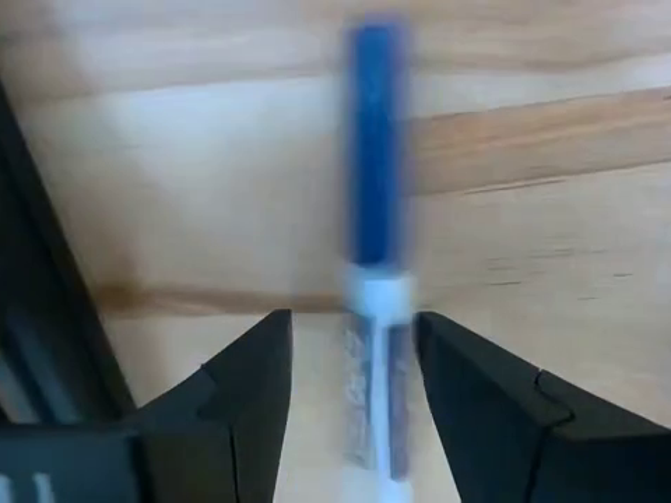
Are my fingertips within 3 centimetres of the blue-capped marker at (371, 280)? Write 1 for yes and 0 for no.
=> 1
